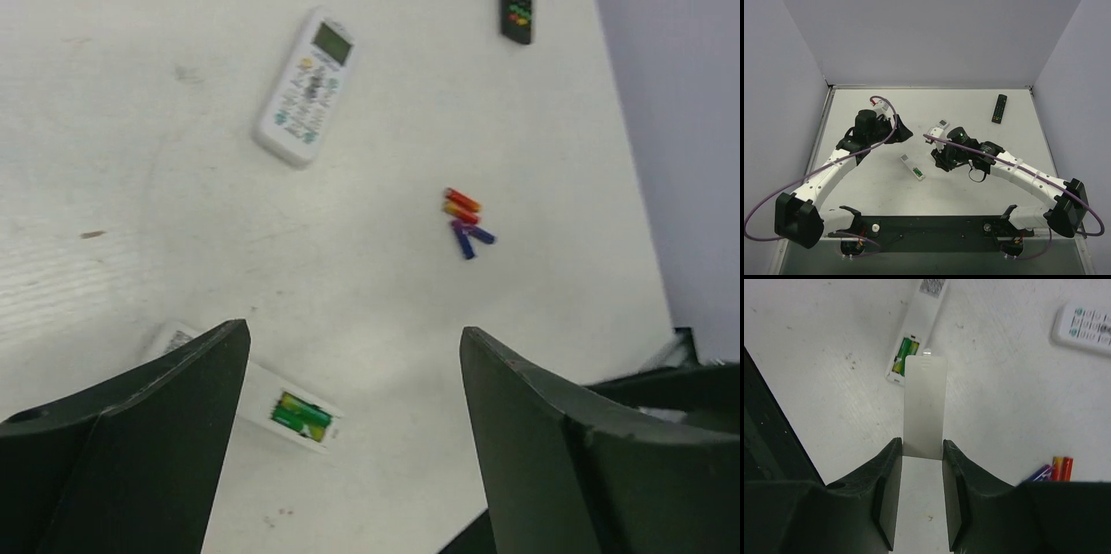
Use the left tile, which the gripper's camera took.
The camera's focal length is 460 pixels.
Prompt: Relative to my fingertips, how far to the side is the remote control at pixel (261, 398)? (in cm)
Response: It's 6.9 cm left.

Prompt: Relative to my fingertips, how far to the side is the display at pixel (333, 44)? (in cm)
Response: It's 2.7 cm left.

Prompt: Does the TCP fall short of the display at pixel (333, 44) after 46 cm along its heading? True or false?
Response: false

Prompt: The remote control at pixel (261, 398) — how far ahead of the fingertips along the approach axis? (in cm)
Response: 5.4 cm or so.

